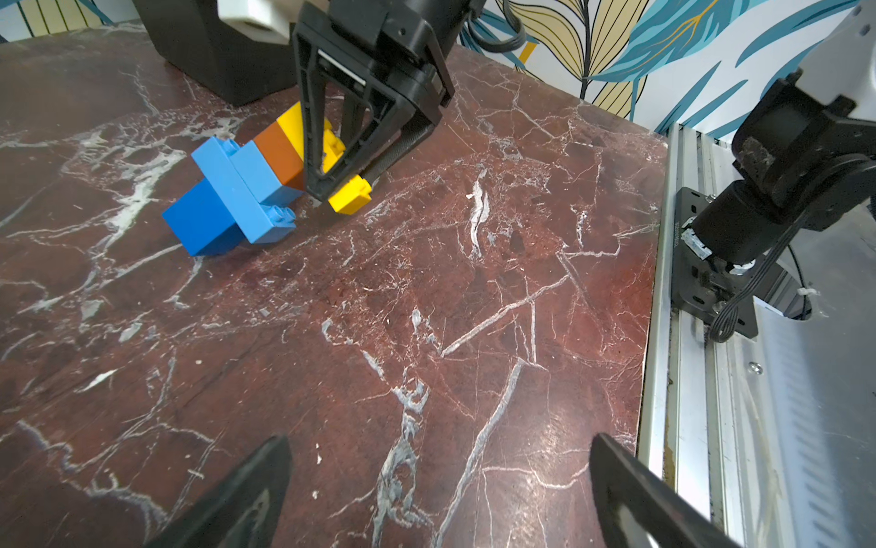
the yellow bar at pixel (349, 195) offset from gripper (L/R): 5.9 cm left.
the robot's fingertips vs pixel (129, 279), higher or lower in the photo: Lower.
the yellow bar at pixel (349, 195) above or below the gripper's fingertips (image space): Above.
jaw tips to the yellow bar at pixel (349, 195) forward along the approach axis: 14.2 cm.
